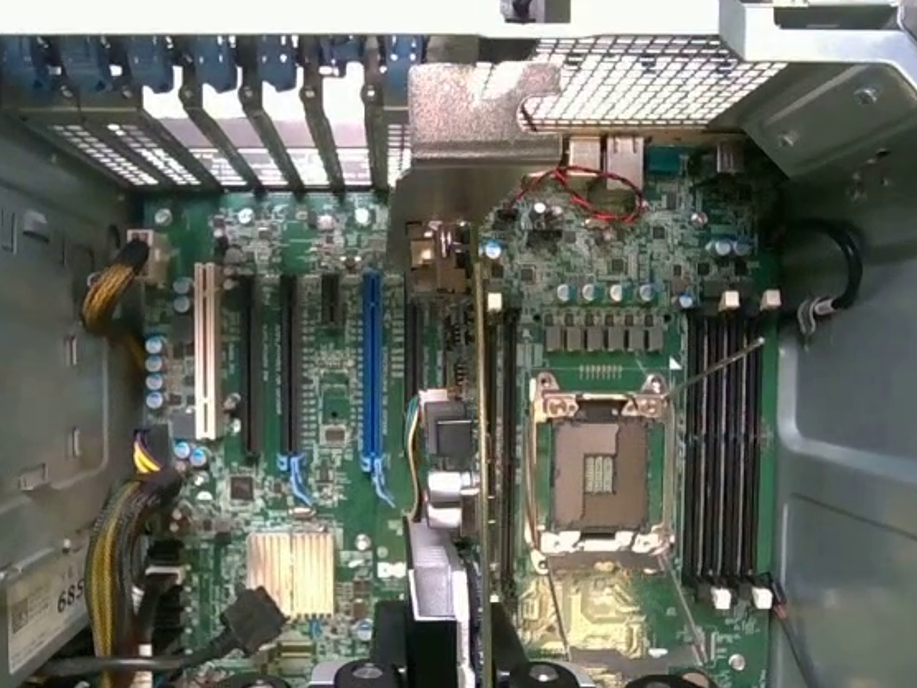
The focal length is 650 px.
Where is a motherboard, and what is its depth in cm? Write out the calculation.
Location: (297, 350)
Edge pixels: (146, 416), (771, 425)
Span in the image = √((771 - 146)² + (425 - 416)²) = 625 px
True span ≈ 31.9 cm
Depth = focal length · true span / span in the image = 650 · 31.9 / 625 = 33.2 cm
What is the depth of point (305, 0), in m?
0.175
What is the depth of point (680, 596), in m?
0.329
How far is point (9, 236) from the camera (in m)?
0.225
